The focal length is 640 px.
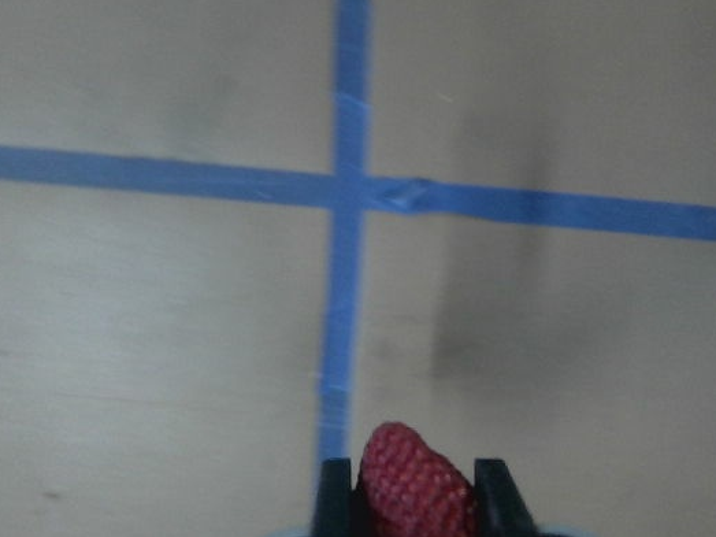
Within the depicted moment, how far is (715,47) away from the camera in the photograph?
173 mm

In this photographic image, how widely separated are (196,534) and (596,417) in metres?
0.138

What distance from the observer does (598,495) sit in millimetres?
205

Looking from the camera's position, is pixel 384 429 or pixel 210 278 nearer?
pixel 384 429

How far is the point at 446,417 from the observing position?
0.201 metres

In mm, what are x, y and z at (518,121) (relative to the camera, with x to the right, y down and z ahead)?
(45, -42, 180)

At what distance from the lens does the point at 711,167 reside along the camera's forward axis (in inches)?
7.10

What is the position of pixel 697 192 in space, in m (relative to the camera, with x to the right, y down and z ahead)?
(0.098, -0.022, 0.182)

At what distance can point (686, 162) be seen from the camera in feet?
0.591

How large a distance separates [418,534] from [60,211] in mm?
138

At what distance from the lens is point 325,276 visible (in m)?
0.193

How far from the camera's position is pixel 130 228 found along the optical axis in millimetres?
192

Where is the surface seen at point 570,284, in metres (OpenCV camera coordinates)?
(0.064, 0.005, 0.190)

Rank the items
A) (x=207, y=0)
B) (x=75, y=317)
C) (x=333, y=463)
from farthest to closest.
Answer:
(x=75, y=317) > (x=207, y=0) > (x=333, y=463)

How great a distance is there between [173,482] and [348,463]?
0.275 ft

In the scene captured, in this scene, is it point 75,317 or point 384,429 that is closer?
point 384,429

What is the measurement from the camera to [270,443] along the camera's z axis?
20.6 cm

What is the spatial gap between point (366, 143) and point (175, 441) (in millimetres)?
114

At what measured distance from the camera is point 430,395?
200 millimetres

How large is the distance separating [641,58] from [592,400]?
0.102m

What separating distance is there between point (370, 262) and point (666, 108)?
0.094 meters

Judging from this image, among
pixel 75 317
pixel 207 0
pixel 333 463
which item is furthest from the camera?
pixel 75 317
